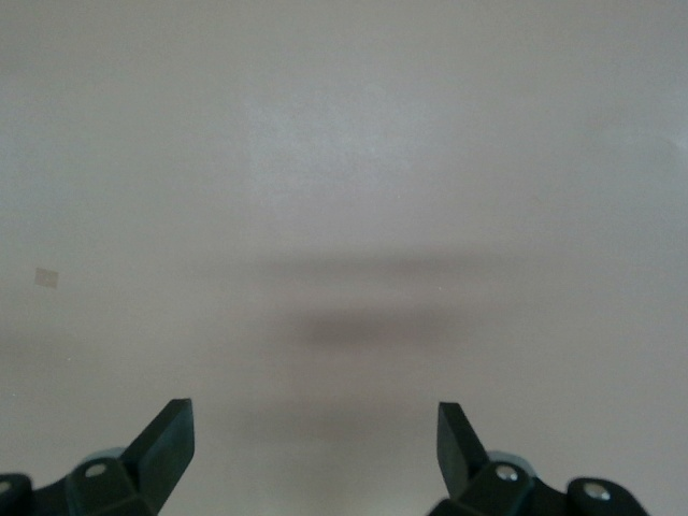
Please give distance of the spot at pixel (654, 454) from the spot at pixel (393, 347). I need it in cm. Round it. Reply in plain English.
From the spot at pixel (654, 454) to the spot at pixel (393, 347) it is 40 cm.
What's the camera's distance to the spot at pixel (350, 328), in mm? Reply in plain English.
The spot at pixel (350, 328) is at a depth of 561 mm.
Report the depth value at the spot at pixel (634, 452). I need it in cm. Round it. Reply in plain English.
The distance between the lens and the spot at pixel (634, 452) is 58 cm.
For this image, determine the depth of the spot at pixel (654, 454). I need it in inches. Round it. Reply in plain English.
The spot at pixel (654, 454) sits 23 in from the camera.
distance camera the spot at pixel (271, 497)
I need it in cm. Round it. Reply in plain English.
The distance between the lens and the spot at pixel (271, 497) is 60 cm.
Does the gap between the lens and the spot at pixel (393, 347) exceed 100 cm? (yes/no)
No
